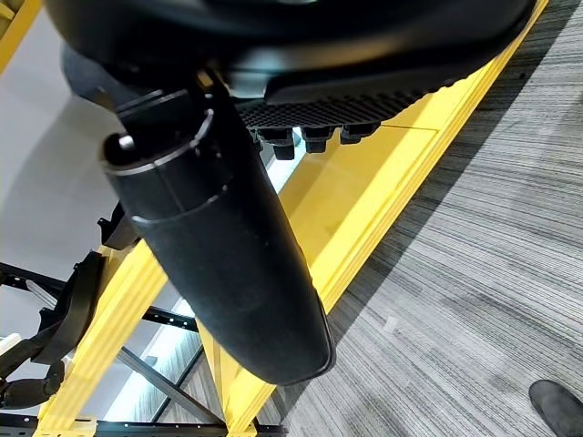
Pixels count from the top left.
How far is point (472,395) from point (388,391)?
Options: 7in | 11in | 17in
7in
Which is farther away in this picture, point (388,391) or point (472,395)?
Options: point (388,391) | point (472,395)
point (388,391)
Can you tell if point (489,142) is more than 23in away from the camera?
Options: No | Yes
Yes
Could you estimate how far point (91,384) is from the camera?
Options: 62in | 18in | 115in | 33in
18in
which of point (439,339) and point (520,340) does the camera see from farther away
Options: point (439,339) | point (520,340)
point (439,339)
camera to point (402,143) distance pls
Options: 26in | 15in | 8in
26in
